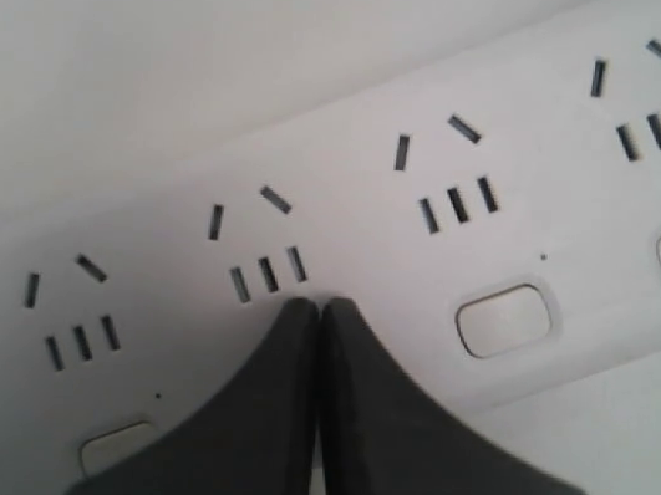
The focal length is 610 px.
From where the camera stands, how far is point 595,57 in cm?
12.5

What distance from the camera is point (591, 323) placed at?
127 millimetres

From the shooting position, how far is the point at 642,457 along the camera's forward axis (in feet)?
0.430

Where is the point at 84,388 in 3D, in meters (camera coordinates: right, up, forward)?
(-0.051, -0.029, 0.128)

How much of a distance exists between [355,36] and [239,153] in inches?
1.58

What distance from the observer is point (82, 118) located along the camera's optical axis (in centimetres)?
14.3

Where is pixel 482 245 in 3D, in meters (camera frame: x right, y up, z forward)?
(0.031, 0.000, 0.126)

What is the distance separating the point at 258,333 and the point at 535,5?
0.311ft

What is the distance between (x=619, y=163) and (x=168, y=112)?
0.099m

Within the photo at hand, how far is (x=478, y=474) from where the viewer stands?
63 millimetres

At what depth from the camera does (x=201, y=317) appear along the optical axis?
127mm

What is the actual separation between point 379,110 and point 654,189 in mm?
57

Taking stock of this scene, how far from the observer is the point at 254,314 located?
12.7 cm

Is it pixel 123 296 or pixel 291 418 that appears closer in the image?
pixel 291 418

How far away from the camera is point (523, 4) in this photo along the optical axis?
0.137m

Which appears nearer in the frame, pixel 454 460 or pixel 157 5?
pixel 454 460

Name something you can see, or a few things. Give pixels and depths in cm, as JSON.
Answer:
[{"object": "strip", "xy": [350, 168], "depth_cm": 12.7}]
